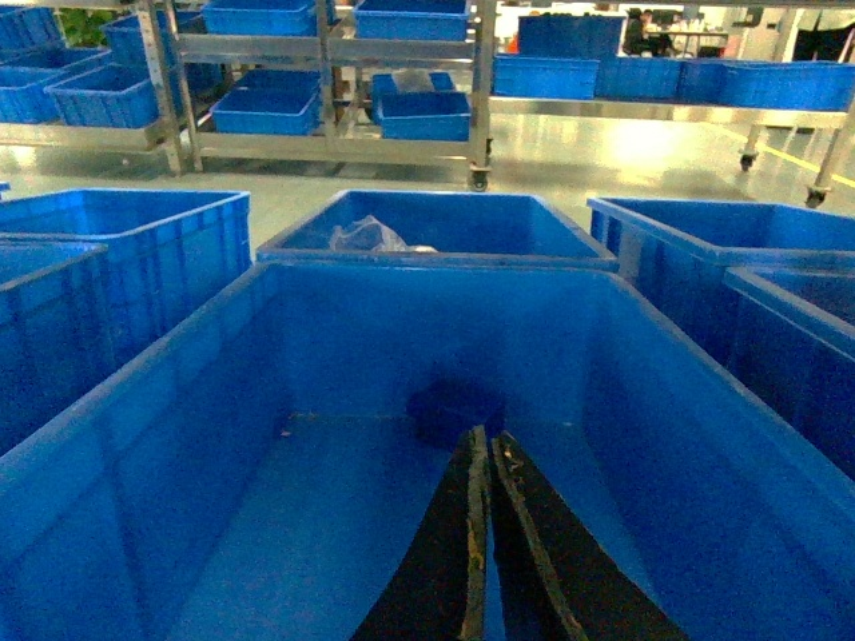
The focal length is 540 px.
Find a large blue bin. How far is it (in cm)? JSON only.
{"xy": [512, 239], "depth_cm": 92.9}
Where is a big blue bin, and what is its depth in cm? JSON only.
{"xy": [235, 488], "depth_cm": 40.0}
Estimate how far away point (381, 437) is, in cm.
50.1
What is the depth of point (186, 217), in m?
0.71
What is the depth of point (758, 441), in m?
0.24
